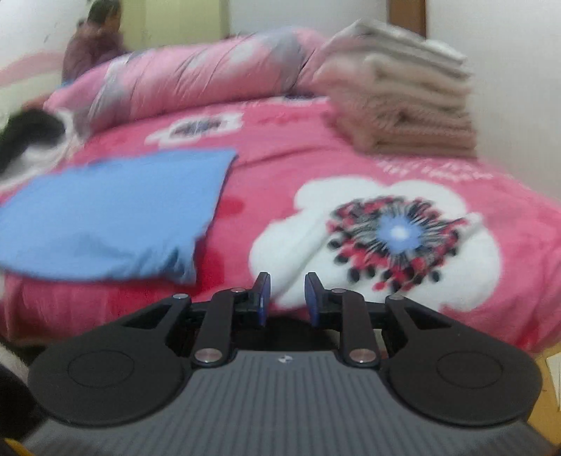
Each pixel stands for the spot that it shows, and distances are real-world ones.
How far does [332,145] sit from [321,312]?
1.350ft

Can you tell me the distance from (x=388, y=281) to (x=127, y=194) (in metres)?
0.307

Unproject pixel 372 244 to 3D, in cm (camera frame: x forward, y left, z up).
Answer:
(20.2, -7.0, -2.0)

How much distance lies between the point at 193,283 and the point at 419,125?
379mm

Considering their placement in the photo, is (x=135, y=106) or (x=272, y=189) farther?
(x=135, y=106)

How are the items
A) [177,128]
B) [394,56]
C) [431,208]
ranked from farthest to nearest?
[177,128], [394,56], [431,208]

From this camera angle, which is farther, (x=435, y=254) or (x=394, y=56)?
(x=394, y=56)

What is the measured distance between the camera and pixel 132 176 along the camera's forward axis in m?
0.344

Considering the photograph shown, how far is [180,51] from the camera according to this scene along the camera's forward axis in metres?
0.789

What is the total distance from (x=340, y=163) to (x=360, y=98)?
0.363ft

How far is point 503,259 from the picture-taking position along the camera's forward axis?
0.175m

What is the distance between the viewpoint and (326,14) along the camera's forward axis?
203.4 cm

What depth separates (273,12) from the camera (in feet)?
6.707

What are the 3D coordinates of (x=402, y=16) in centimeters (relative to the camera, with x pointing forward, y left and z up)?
(170.0, -108.1, 187.4)

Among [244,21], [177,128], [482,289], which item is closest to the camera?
[482,289]

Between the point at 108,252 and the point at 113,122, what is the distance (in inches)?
30.34

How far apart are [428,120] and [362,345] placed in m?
0.392

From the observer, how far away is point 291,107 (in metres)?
0.784

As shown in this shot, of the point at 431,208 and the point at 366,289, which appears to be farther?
the point at 431,208

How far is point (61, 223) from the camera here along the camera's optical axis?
0.240 m

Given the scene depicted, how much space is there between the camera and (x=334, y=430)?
0.035 meters

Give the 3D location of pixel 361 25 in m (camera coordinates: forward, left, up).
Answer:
(0.280, -0.105, 0.269)

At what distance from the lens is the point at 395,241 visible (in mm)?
204
